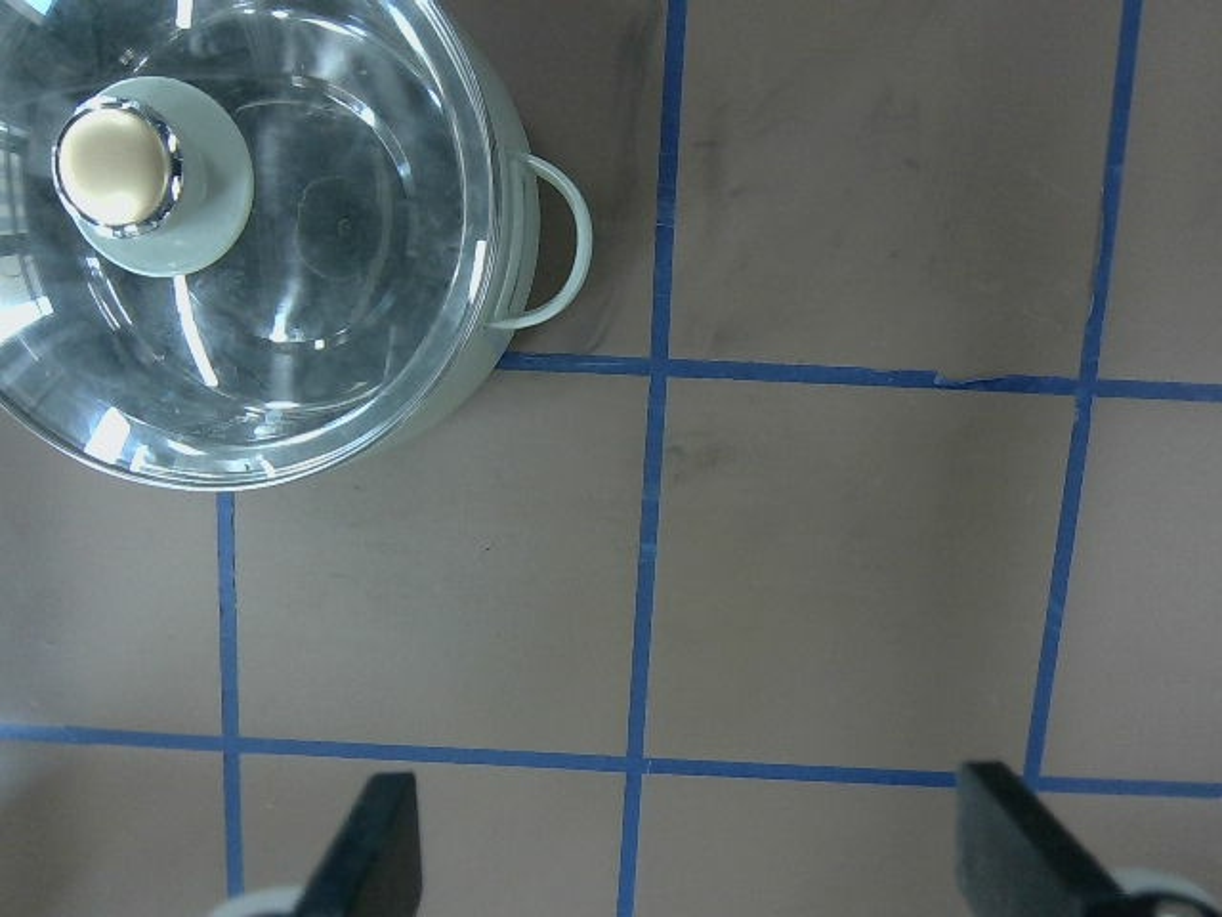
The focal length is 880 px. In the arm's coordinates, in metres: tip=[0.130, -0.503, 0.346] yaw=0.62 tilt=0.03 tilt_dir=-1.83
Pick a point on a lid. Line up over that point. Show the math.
Lid: at (155, 339)
Where the gripper would land: (653, 492)
Gap right in the picture ≈ -0.234 m
Gap up in the picture ≈ 0.089 m
Picture right, in the arm's axes = (cos(yaw), sin(yaw)) = (cos(0.62), sin(0.62)) = (0.814, 0.581)
Picture up, in the arm's axes = (-sin(yaw), cos(yaw)) = (-0.581, 0.814)
Move = gap right * picture right + gap up * picture up = -0.234 * (0.814, 0.581) + 0.089 * (-0.581, 0.814) = (-0.242, -0.064) m
New position = tip + move = (0.130, -0.503) + (-0.242, -0.064) = (-0.112, -0.567) m
Distance to move = sqrt((-0.242)^2 + (-0.064)^2) = 0.250 m
Lined up before the move (within 0.02 m)? 0.250 >= 0.02, so no
